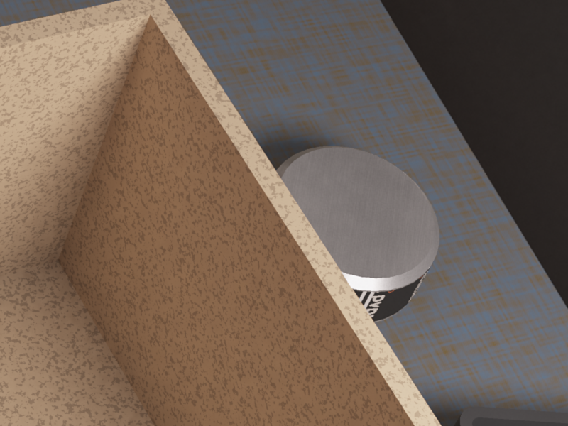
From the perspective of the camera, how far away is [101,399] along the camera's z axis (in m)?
1.018

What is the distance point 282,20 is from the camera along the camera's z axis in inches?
47.30

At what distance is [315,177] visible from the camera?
1093 mm

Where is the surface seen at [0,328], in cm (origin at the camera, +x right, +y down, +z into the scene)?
(-12.5, 5.1, 102.6)

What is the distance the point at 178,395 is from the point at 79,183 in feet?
0.337

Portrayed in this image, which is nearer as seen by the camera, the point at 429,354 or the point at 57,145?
the point at 57,145

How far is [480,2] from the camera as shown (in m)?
1.270

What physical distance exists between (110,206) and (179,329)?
6.5 centimetres

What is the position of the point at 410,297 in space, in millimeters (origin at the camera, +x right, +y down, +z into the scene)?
(60, 40, 1097)

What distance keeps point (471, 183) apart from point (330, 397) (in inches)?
11.90

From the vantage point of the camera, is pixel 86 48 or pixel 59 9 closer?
pixel 86 48

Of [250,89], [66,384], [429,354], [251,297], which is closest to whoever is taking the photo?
[251,297]

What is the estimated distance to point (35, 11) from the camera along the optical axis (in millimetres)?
1154

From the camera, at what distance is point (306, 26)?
1.204 meters

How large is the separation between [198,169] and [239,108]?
22.5 cm

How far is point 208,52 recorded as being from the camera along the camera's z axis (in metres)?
1.172

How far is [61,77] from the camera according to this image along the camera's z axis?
93.9 centimetres
